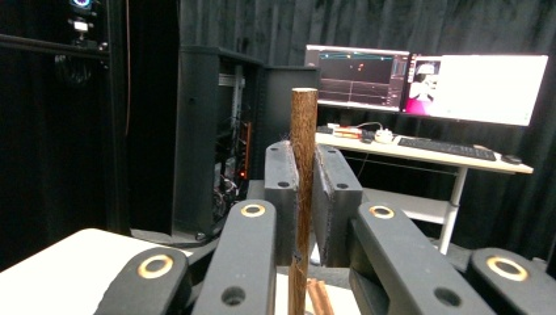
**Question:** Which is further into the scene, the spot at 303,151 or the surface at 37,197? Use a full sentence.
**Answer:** In this photo, of the spot at 303,151 and the surface at 37,197, the more distant one is the surface at 37,197.

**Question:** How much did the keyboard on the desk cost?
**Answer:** I can't tell the keyboard's price from the photo.

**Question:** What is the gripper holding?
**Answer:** A brown wooden stick.

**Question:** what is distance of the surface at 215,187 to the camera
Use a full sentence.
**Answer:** The distance between the lens and the surface at 215,187 is 5.9 feet.

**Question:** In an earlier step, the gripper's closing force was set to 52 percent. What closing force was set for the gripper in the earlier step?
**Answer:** The gripper's closing force was set to 52 percent.

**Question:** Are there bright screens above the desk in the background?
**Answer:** Yes, there are bright screens above the desk.

